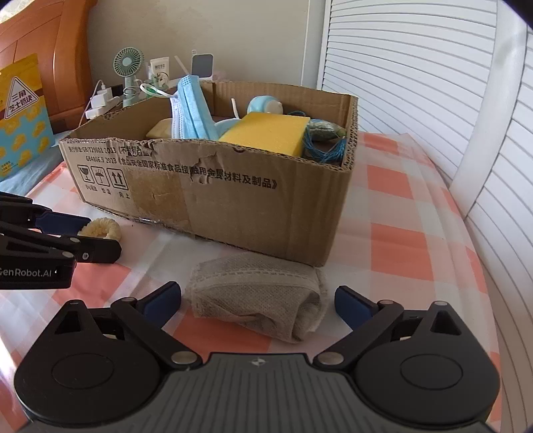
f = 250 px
The grey cloth near x=278, y=298 or the yellow sponge: which one is nearer the camera? -> The grey cloth
Work out how long the grey cloth near x=278, y=298 is. Report lengths in centimeters. -> About 8 cm
